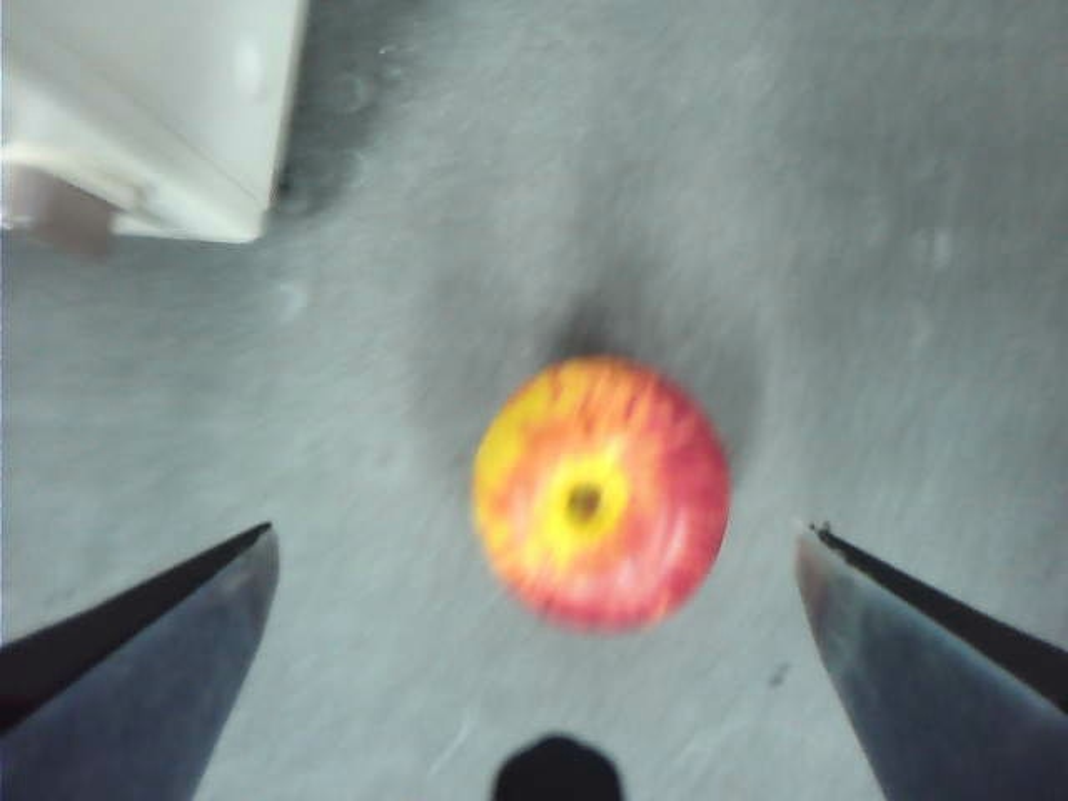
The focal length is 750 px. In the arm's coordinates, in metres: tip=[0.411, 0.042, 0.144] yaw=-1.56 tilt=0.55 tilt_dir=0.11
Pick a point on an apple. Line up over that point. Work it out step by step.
Apple: pixel (603, 483)
Where the gripper would land: (560, 538)
Gap right in the picture ≈ 0.011 m
Gap up in the picture ≈ 0.015 m
Picture right, in the arm's axes = (cos(yaw), sin(yaw)) = (cos(-1.56), sin(-1.56)) = (0.011, -1.000)
Picture up, in the arm's axes = (-sin(yaw), cos(yaw)) = (1.000, 0.011)
Move = gap right × picture right + gap up × picture up = 0.011 × (0.011, -1.000) + 0.015 × (1.000, 0.011) = (0.015, -0.011) m
Goal = tip + move = (0.411, 0.042) + (0.015, -0.011) = (0.426, 0.031) m
Length of the move = √(0.015² + (-0.011)²) = 0.019 m
Lined up already (within 0.02 m)? 0.019 < 0.02, so yes
